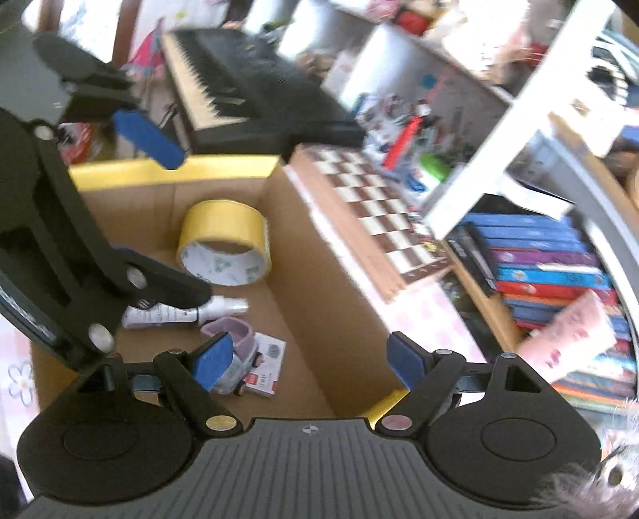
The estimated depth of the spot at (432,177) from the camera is 50.8 cm.
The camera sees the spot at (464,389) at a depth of 7.7 cm.
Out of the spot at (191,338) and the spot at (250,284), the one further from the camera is the spot at (250,284).
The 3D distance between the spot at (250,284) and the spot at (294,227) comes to 8.7 cm.
